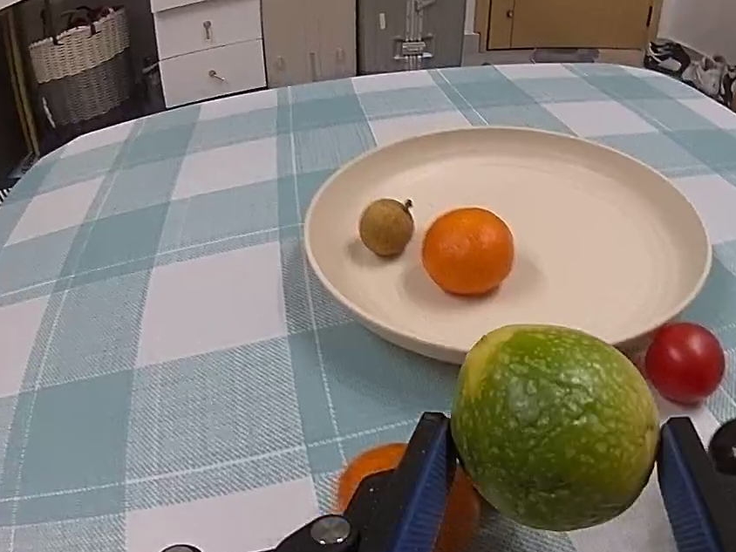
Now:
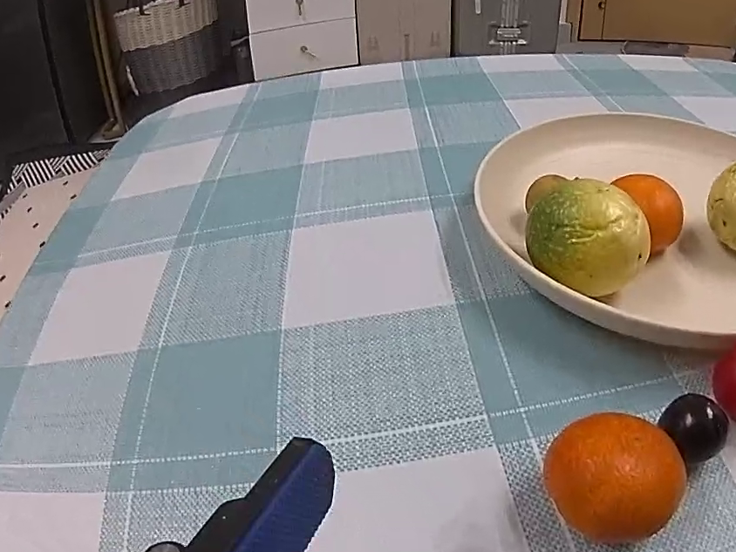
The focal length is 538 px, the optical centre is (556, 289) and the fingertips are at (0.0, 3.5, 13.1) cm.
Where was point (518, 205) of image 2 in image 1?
[353, 232]
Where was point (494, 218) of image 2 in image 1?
[323, 248]
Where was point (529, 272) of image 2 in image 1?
[343, 303]
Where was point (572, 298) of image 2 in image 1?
[385, 328]
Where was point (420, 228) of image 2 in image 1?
[266, 259]
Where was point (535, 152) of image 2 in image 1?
[376, 176]
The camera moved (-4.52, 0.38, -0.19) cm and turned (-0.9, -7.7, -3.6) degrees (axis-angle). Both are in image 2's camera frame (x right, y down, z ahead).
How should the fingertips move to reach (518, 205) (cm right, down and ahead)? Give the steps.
In image 1: (353, 232)
Lens distortion: too large to triangulate
Estimated depth ≈ 27.8 cm
Right of the camera = (x - centre x) · depth / focal length = (518 - 556) · 27.8 / 538 = -2.0 cm
Down from the camera = (y - centre y) · depth / focal length = (205 - 289) · 27.8 / 538 = -4.3 cm
From the fingertips = (right, down, depth) - fingertips = (-2.0, -4.3, 27.8) - (0.0, 3.5, 13.1) = (-2.0, -7.8, 14.7) cm
Would the fingertips close on that exact spot? no
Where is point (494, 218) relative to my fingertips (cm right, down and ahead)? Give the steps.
In image 1: (323, 248)
Lens distortion: too large to triangulate
Estimated depth ≈ 25.3 cm
Right of the camera = (x - centre x) · depth / focal length = (494 - 556) · 25.3 / 538 = -2.9 cm
Down from the camera = (y - centre y) · depth / focal length = (218 - 289) · 25.3 / 538 = -3.3 cm
From the fingertips = (right, down, depth) - fingertips = (-2.9, -3.3, 25.3) - (0.0, 3.5, 13.1) = (-2.9, -6.8, 12.2) cm
Would the fingertips close on that exact spot? no
